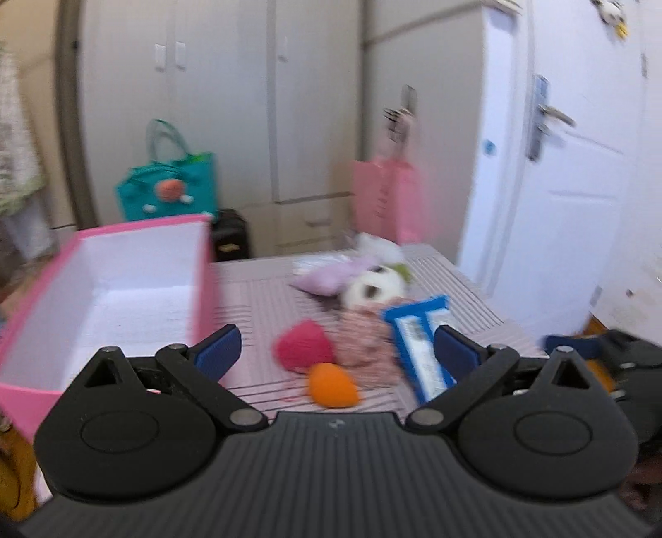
The depth at the orange ball at (331, 385) is 255 mm.
The depth at the red yarn ball at (304, 346) is 294 mm.
The depth at the spot at (322, 178) is 1209 mm.
The depth at the spot at (361, 300) is 332 mm.
The depth at the spot at (336, 238) is 1348 mm.
The depth at the spot at (151, 332) is 329 mm.
The distance of the orange ball at (331, 385) from the red yarn ball at (304, 346) is about 54 mm.
Out of the spot at (252, 339) and the spot at (129, 212), closest to the camera is the spot at (252, 339).
